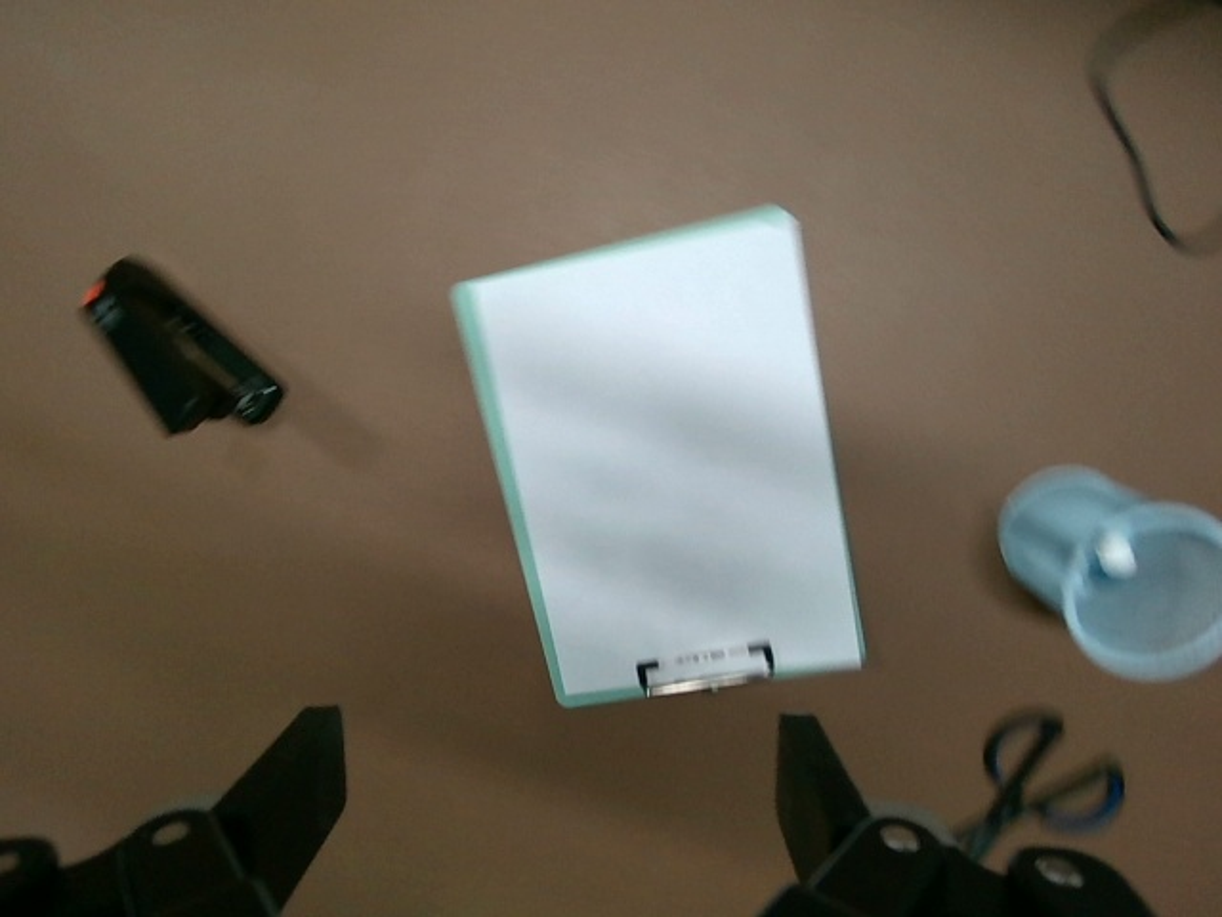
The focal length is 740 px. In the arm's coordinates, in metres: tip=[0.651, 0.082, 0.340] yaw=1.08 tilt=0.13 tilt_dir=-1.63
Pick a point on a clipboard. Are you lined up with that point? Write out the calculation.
Clipboard: at (661, 449)
Where the gripper would land: (655, 464)
Gap right in the image: about 0.004 m
Gap up in the image: about 0.010 m
Image right, in the arm's axes = (cos(yaw), sin(yaw)) = (cos(1.08), sin(1.08)) = (0.471, 0.882)
Image up, in the arm's axes = (-sin(yaw), cos(yaw)) = (-0.882, 0.471)
Move = gap right * image right + gap up * image up = 0.004 * (0.471, 0.882) + 0.010 * (-0.882, 0.471) = (-0.007, 0.008) m
Goal = tip + move = (0.651, 0.082) + (-0.007, 0.008) = (0.644, 0.090) m
Length of the move = sqrt((-0.007)^2 + 0.008^2) = 0.011 m
Lined up (within 0.02 m)? 0.011 < 0.02, so yes
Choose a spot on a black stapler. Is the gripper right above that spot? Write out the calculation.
Black stapler: at (182, 342)
Where the gripper would land: (655, 464)
Gap right in the image: about -0.307 m
Gap up in the image: about 0.086 m
Image right, in the arm's axes = (cos(yaw), sin(yaw)) = (cos(1.08), sin(1.08)) = (0.471, 0.882)
Image up, in the arm's axes = (-sin(yaw), cos(yaw)) = (-0.882, 0.471)
Move = gap right * image right + gap up * image up = -0.307 * (0.471, 0.882) + 0.086 * (-0.882, 0.471) = (-0.220, -0.230) m
Goal = tip + move = (0.651, 0.082) + (-0.220, -0.230) = (0.431, -0.148) m
Length of the move = sqrt((-0.220)^2 + (-0.230)^2) = 0.318 m
Lined up (within 0.02 m)? 0.318 >= 0.02, so no
